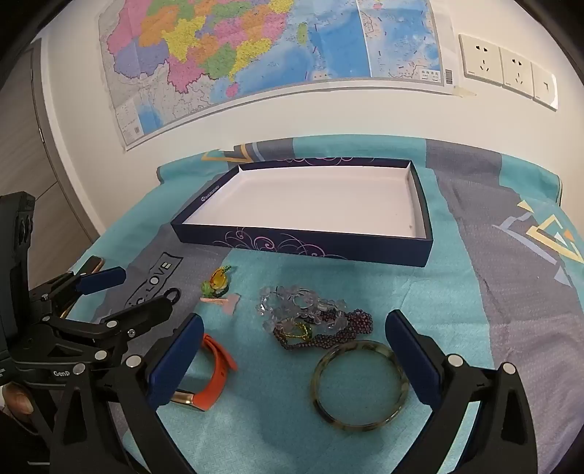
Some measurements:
How much more distant than the surface at [287, 411] is the surface at [306, 136]? Measure in centimetres. -> 28 cm
What depth does the camera see the surface at [206, 357] at? Measure in centimetres. -> 15 cm
depth from camera for the surface at [355, 200]
Measure in centimetres. -> 27 cm
